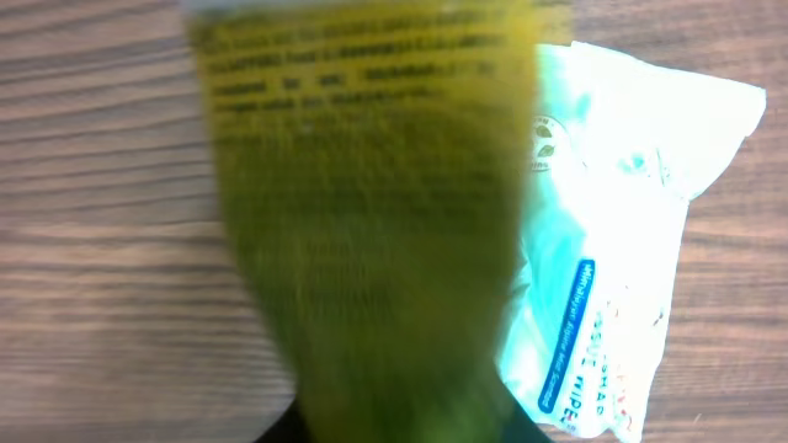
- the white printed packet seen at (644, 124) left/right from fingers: right 8.1 centimeters
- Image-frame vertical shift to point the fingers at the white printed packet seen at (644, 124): up
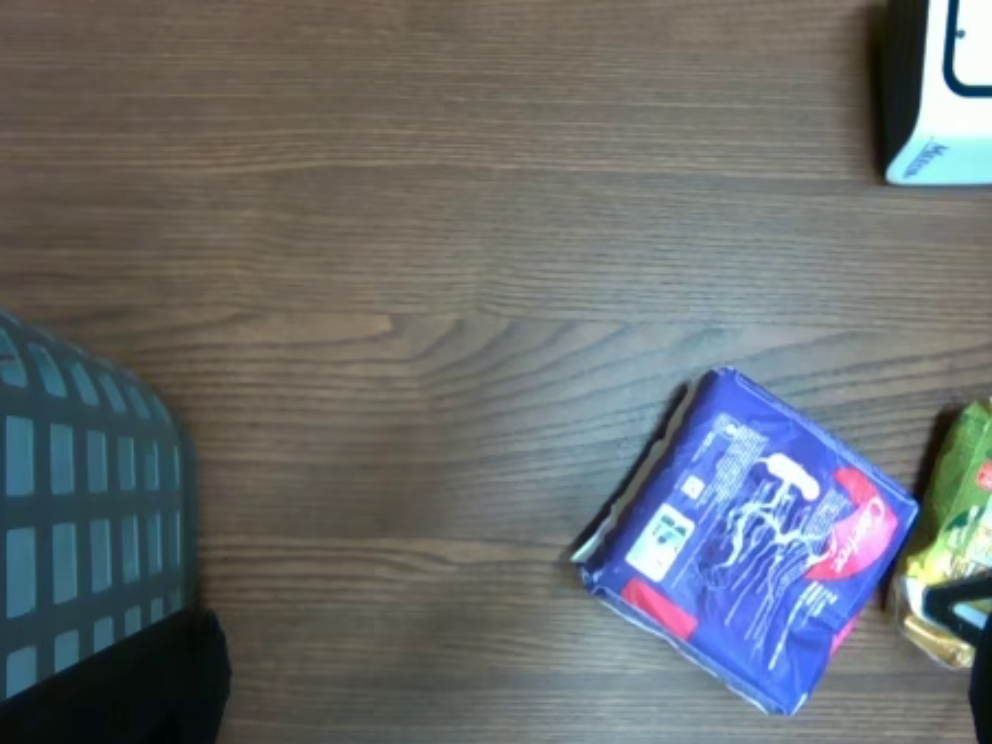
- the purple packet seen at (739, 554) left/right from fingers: right 7.1 centimeters
